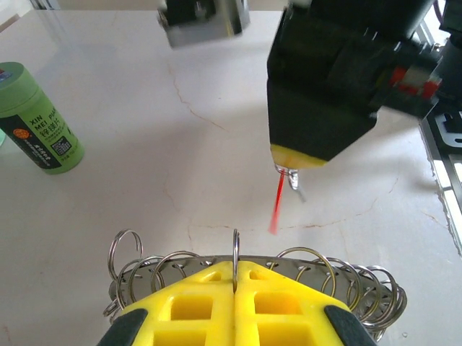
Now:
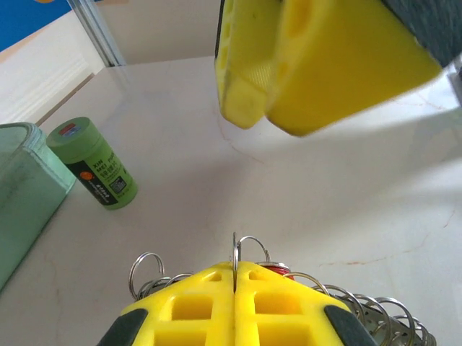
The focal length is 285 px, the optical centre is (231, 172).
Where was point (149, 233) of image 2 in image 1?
[100, 199]
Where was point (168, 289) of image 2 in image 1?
on the gripper
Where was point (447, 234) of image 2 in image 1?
[391, 199]
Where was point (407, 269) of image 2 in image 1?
[358, 230]
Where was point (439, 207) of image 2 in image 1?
[386, 174]
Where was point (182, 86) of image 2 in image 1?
[131, 41]
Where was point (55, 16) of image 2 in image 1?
out of view
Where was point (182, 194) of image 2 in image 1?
[137, 158]
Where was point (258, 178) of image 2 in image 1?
[219, 143]
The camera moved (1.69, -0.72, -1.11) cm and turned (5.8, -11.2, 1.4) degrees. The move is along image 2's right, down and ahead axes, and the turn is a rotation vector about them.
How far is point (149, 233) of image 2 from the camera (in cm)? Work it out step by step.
Match in image 1: (100, 199)
Lens distortion: small
Without the rotation = (100, 199) rotated by (-5.8, 11.2, -1.4) degrees = (162, 228)
Disparity in x = 162 − 149 = 13 px
Pixels from centre = 162 − 231 = -69 px
Depth = (focal length × move right − pixels from centre × move ahead) / disparity = (285 × 1.69 − (-69) × (-1.11)) / 13 = (481.65 − 76.59) / 13 = 405.06 / 13 = 31.2 cm
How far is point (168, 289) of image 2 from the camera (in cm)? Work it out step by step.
Match in image 1: it moves with the camera, so can't triangulate
Depth by eye ≈ 7.4 cm
